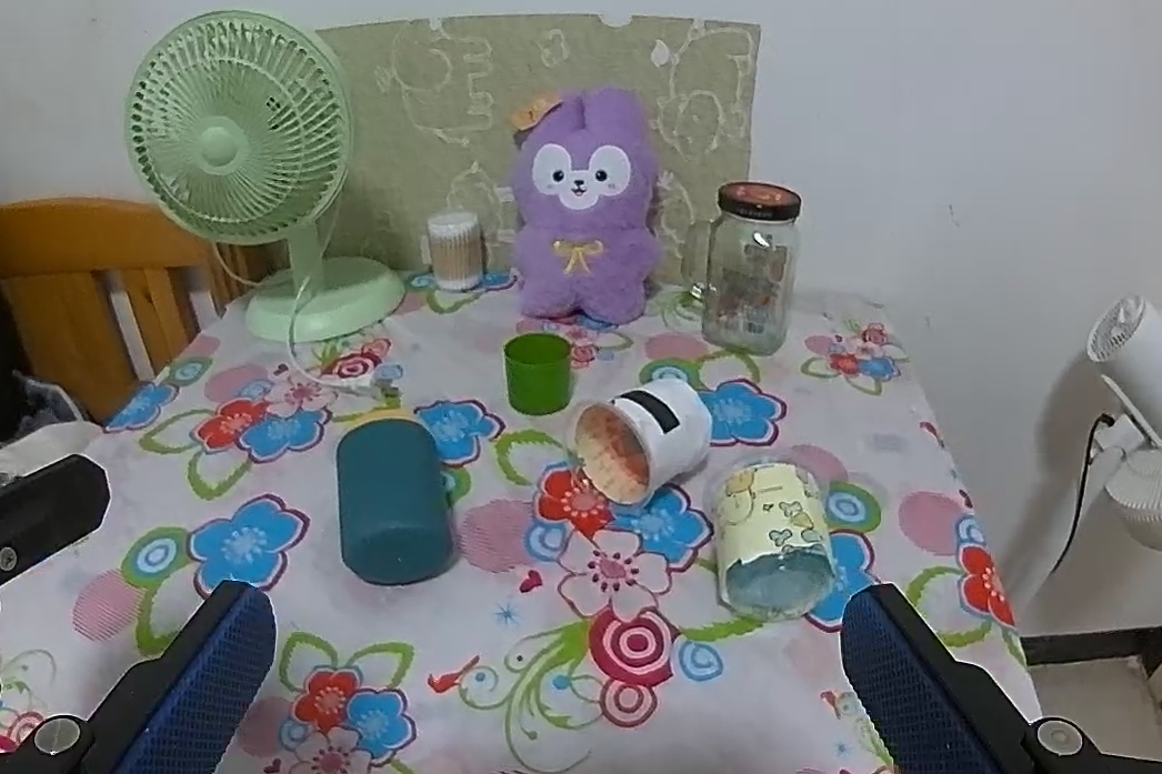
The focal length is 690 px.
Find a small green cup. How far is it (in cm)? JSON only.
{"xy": [537, 372], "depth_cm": 50.5}
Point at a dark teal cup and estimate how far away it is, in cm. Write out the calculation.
Position in the image: (392, 489)
Edges: (338, 504), (449, 499)
Apparent size = sqrt((449 - 338)**2 + (504 - 499)**2) = 111 px
Physical size ~ 6.6 cm
Distance = focal length * physical size / apparent size = 690 * 6.6 / 111 = 41.0 cm
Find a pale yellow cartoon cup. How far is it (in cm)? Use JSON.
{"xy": [773, 539], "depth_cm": 32.8}
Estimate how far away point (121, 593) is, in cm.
36.6
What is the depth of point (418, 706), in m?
0.32
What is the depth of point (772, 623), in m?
0.35
